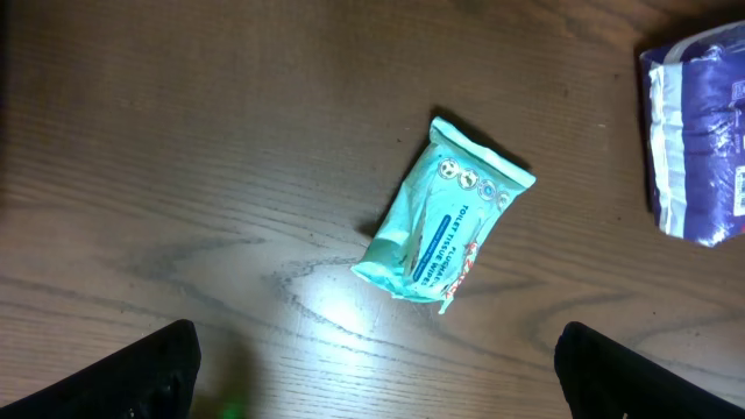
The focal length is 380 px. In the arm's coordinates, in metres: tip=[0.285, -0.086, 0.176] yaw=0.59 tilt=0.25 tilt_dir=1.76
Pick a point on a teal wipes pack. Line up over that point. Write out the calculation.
Teal wipes pack: pixel (463, 184)
Where the gripper would land: (350, 198)
Offset right in the picture: about 0.072 m
Offset up in the picture: about 0.016 m
Picture right, in the arm's axes = (cos(yaw), sin(yaw)) = (cos(0.59), sin(0.59)) = (0.831, 0.556)
Picture up, in the arm's axes = (-sin(yaw), cos(yaw)) = (-0.556, 0.831)
Move = offset right * picture right + offset up * picture up = 0.072 * (0.831, 0.556) + 0.016 * (-0.556, 0.831) = (0.051, 0.053) m
New position = tip + move = (0.285, -0.086) + (0.051, 0.053) = (0.336, -0.033) m
Length of the move = sqrt(0.051^2 + 0.053^2) = 0.074 m
Lined up before the move (within 0.02 m)? 0.074 >= 0.02, so no
